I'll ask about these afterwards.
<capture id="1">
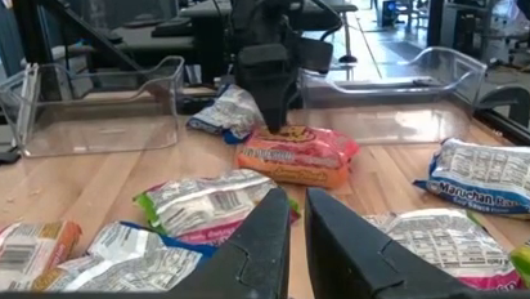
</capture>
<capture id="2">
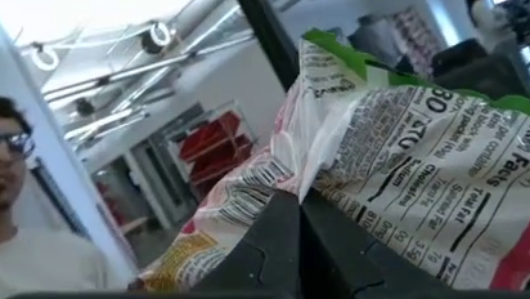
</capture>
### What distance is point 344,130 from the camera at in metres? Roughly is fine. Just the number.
0.1

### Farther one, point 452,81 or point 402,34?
point 402,34

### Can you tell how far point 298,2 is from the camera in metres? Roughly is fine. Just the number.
4.9

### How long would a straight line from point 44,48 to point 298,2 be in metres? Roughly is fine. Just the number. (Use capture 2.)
2.8

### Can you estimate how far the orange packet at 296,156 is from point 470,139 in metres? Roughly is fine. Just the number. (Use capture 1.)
0.3

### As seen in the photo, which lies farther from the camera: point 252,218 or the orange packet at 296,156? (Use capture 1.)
orange packet at 296,156

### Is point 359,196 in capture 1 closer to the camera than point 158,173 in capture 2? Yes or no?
yes

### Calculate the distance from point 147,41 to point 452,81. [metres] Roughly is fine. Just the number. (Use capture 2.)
3.5

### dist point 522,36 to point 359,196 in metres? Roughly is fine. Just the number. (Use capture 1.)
5.0

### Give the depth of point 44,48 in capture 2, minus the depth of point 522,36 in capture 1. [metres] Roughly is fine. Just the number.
-0.7

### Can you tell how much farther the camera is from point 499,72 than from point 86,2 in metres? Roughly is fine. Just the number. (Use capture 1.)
2.1

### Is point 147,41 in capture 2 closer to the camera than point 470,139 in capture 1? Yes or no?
no

